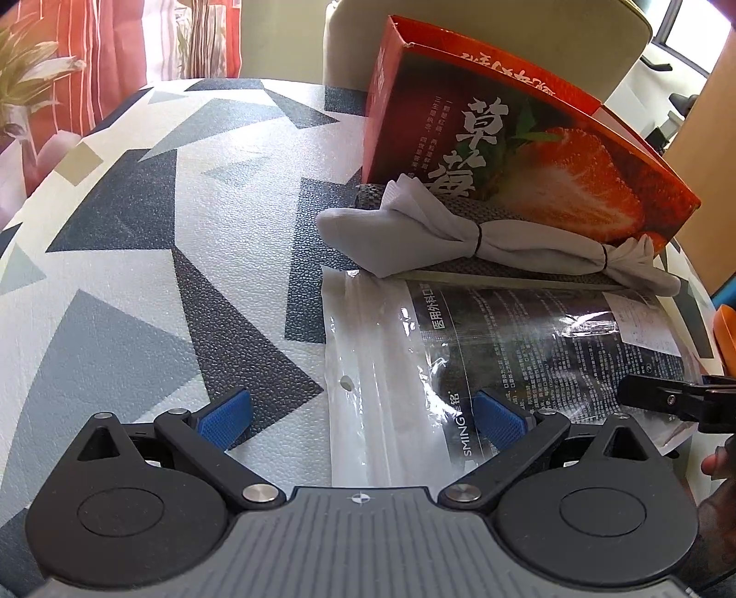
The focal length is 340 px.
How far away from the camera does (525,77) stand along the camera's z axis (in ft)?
1.05

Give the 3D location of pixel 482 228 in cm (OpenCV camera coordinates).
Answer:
(7.7, -5.2, 20.5)

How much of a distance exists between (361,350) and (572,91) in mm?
440

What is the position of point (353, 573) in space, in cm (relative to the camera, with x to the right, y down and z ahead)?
(-0.1, 4.0, 4.1)

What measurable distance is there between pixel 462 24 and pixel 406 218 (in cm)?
35.5

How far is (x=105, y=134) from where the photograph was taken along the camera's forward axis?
0.875 ft

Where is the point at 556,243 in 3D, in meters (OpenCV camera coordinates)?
(0.137, -0.047, 0.210)

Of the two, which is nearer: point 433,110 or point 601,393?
point 601,393

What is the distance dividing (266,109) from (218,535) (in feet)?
1.33

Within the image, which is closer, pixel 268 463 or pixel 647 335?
pixel 268 463

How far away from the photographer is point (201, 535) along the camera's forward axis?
4.5 centimetres

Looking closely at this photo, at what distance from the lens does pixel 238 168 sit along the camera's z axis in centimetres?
25.9

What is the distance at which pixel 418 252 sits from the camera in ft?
0.64

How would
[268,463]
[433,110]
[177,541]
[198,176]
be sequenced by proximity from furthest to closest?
[198,176], [433,110], [268,463], [177,541]

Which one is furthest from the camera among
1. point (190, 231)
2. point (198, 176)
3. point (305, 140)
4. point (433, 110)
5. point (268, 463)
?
point (305, 140)

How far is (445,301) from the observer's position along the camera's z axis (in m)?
0.19

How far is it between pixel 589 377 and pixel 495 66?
370 mm

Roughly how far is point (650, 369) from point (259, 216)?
0.29 meters

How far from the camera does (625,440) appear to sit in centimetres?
7.0

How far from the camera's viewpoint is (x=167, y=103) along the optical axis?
322 mm

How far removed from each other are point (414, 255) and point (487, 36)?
1.227 feet

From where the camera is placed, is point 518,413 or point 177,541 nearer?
point 177,541

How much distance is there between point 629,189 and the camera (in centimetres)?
20.3
